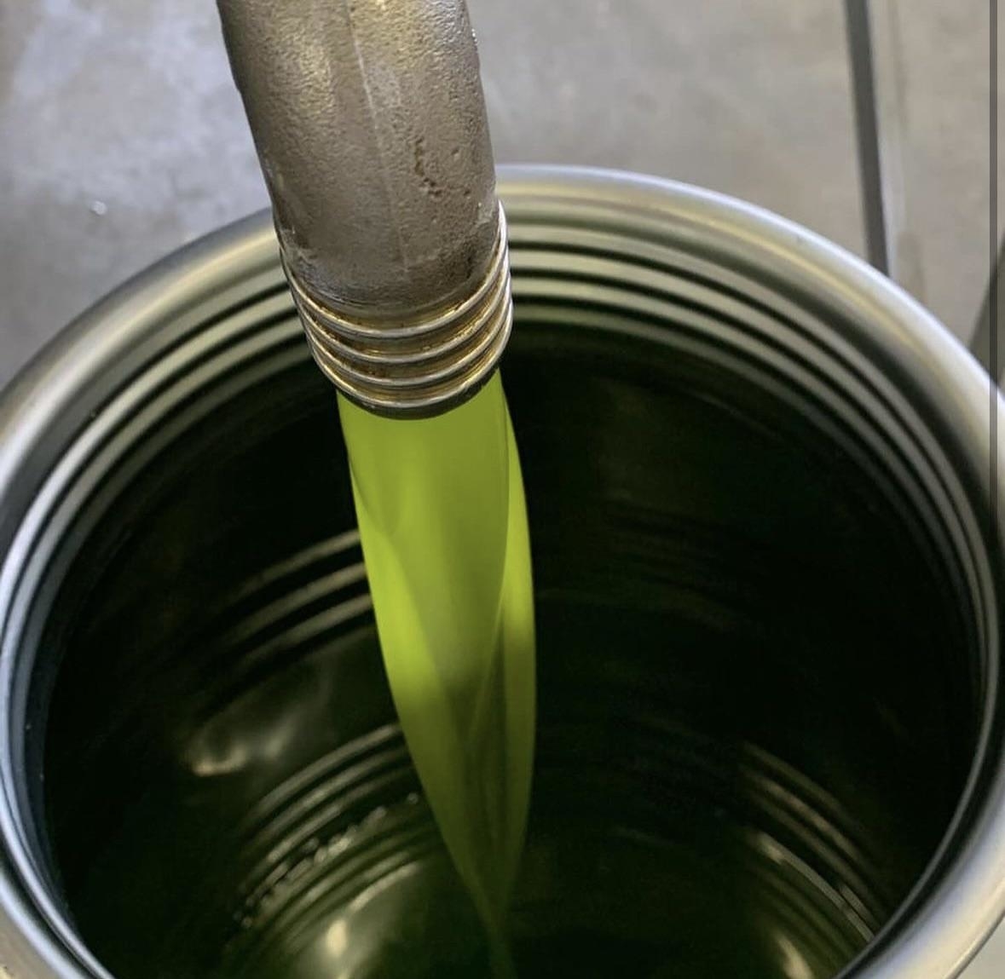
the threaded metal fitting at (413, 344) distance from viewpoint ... 48.6 cm
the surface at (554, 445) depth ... 70.2 cm
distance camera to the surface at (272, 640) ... 72.3 cm
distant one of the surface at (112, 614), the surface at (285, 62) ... the surface at (112, 614)
